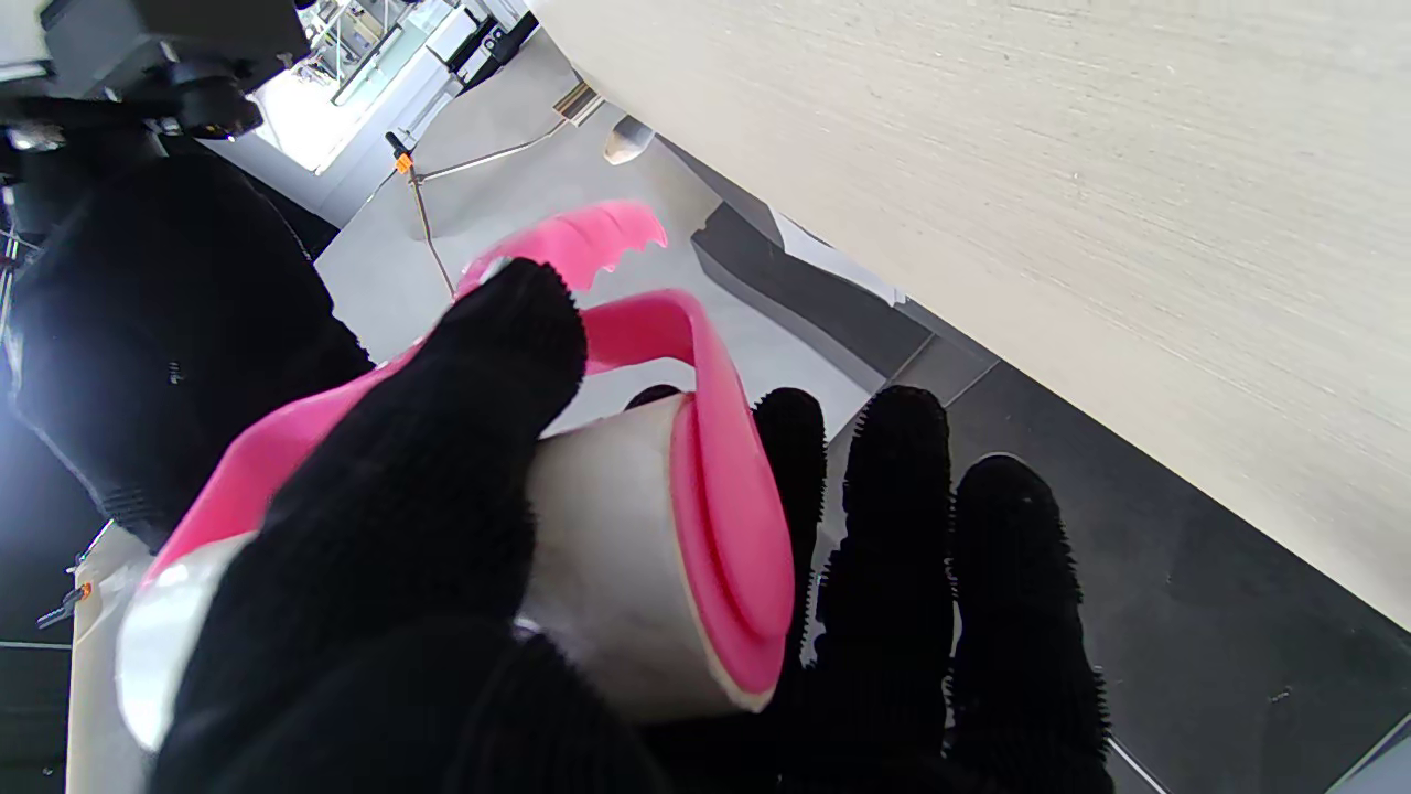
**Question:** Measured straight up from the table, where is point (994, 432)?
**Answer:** 28 mm

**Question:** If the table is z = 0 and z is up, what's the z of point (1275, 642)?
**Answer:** 27 mm

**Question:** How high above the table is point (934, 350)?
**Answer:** 0 mm

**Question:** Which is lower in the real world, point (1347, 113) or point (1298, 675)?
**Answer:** point (1347, 113)

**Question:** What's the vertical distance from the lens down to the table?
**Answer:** 153 mm

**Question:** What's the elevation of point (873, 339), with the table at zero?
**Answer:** 22 mm

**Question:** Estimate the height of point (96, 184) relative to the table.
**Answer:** 236 mm

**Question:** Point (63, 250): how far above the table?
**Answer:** 252 mm

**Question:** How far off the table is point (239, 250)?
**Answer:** 230 mm

